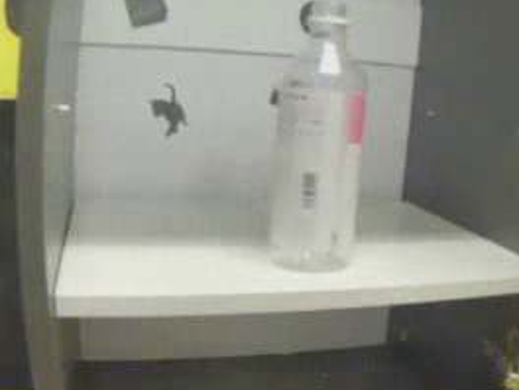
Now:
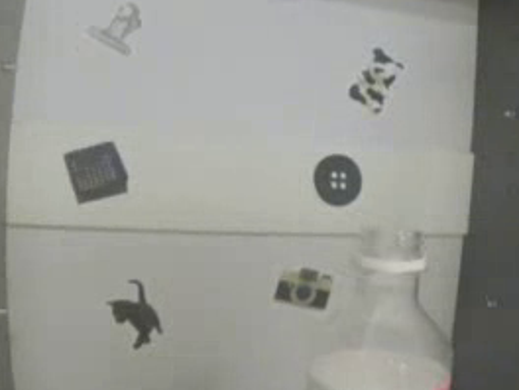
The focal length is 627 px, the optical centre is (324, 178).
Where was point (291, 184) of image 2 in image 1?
[284, 20]
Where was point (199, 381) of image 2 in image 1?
[214, 165]
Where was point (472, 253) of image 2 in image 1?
[420, 79]
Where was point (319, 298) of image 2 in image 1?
hidden
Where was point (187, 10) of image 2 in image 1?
out of view
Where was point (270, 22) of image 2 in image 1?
out of view
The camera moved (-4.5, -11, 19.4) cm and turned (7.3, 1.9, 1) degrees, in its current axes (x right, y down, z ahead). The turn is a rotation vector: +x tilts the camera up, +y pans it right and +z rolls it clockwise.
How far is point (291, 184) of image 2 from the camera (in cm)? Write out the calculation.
In image 1: (284, 20)
Lens distortion: too large to triangulate
Depth by eye ≈ 47.1 cm
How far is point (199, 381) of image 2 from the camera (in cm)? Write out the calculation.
In image 1: (214, 165)
Lens distortion: too large to triangulate
Depth by eye ≈ 46.0 cm
